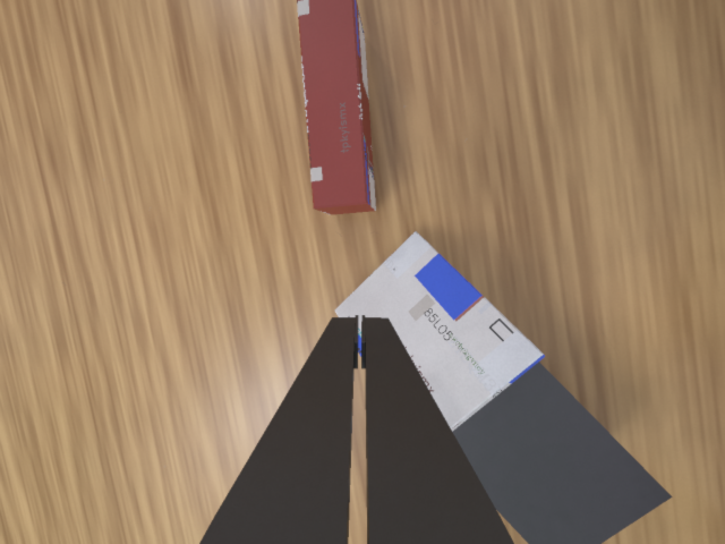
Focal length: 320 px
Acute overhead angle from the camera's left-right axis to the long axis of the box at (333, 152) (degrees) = 86 deg
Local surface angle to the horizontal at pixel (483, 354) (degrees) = 38 deg
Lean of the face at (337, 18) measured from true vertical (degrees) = 90 deg
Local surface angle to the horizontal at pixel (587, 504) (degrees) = 0 deg
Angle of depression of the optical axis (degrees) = 80 deg
